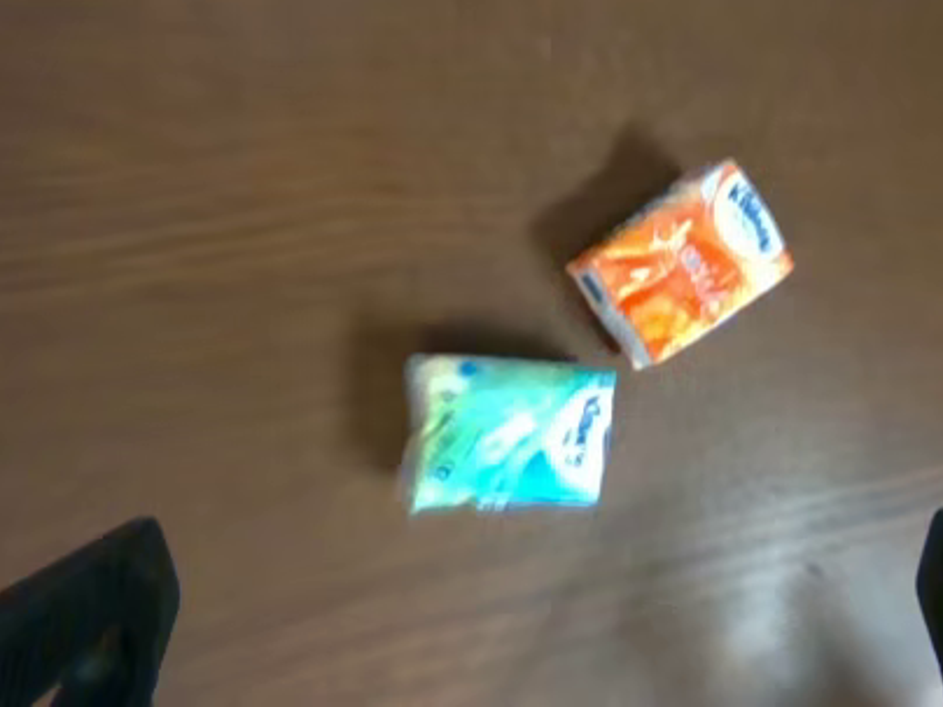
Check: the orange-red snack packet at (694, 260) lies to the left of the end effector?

No

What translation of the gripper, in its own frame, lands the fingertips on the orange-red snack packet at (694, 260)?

Right: 5.4 centimeters, down: 4.5 centimeters and forward: 19.3 centimeters

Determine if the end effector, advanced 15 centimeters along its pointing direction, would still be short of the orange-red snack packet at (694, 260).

Yes

